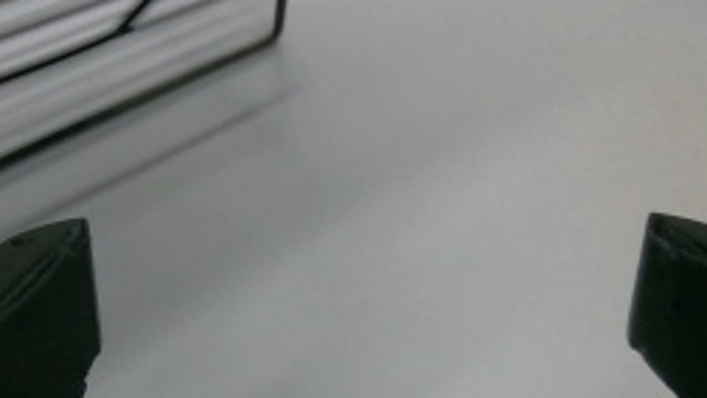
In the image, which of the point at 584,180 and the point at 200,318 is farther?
the point at 584,180

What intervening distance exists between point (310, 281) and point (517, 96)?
0.121 meters

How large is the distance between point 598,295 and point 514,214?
36mm

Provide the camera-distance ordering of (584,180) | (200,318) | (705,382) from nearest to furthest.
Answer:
(705,382)
(200,318)
(584,180)

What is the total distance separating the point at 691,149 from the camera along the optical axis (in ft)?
0.800

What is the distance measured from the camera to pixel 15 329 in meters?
0.065

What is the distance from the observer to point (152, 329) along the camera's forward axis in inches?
6.53

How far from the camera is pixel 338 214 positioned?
0.656 feet

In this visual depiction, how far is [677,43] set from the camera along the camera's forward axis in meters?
0.286

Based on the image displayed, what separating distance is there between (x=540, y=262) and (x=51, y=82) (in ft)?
0.597

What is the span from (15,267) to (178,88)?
0.161 meters

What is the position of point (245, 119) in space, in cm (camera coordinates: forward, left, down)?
(21.9, 3.9, -2.9)

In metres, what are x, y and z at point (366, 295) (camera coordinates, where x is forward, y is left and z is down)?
(0.183, -0.003, 0.029)

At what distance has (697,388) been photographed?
0.083 metres

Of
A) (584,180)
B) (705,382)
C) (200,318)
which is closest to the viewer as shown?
(705,382)

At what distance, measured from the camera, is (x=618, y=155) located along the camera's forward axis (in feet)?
0.773

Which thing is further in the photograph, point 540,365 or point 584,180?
point 584,180

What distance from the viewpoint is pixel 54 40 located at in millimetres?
228

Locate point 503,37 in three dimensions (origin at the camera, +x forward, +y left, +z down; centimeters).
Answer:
(27.1, -6.4, -7.0)

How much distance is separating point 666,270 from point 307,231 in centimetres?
12.1

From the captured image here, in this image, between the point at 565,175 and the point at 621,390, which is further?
the point at 565,175

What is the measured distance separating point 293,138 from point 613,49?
6.03 inches

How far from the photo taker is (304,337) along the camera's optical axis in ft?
0.563
